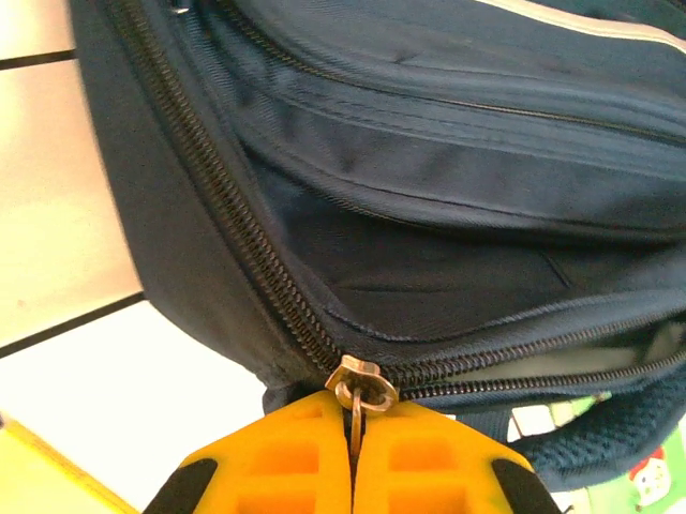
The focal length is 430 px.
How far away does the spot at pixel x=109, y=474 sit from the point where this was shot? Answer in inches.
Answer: Around 6.0in.
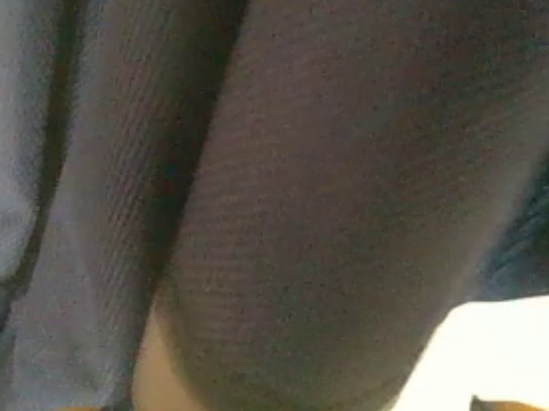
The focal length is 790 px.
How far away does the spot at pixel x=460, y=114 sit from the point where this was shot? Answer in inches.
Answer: Around 2.7in.
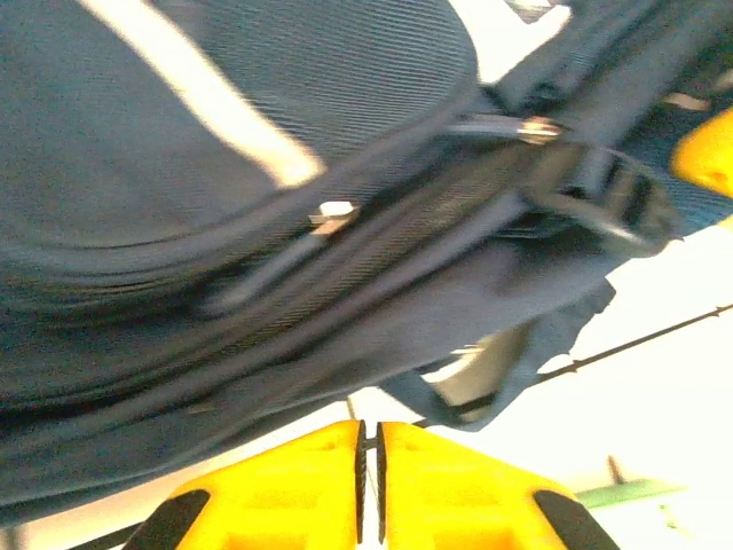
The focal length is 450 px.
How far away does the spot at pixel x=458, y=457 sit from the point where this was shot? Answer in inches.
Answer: Around 2.9in.
